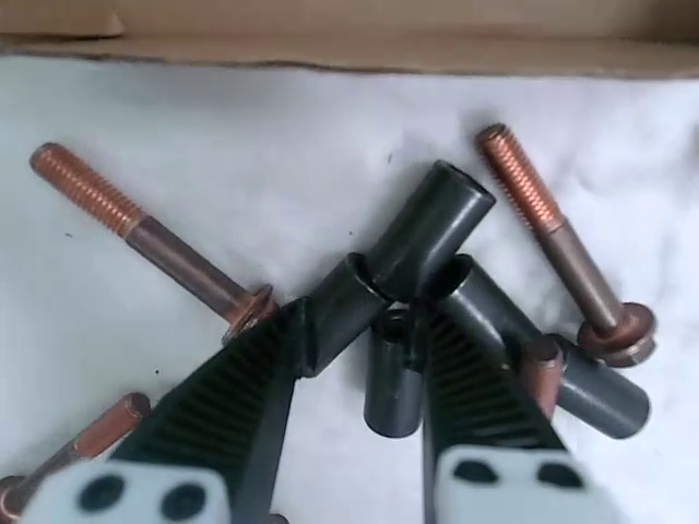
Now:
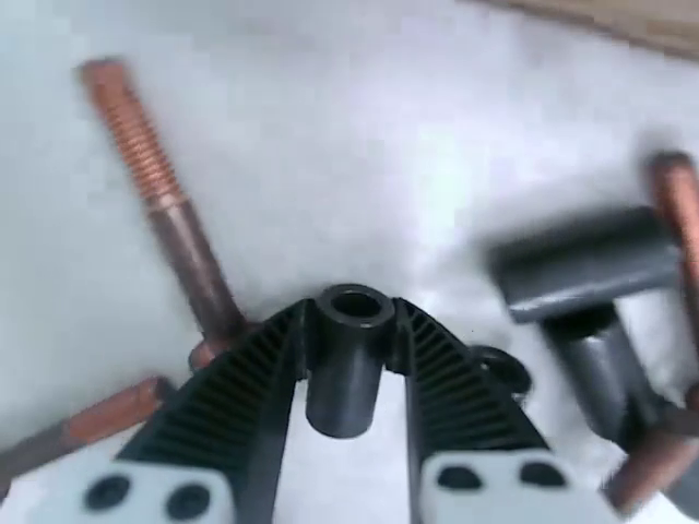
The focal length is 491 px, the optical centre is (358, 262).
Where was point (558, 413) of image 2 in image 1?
hidden
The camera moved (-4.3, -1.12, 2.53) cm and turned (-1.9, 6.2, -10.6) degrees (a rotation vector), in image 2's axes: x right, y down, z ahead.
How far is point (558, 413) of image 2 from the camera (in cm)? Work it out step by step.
Match in image 1: hidden, so can't triangulate
Depth ≈ 15.0 cm
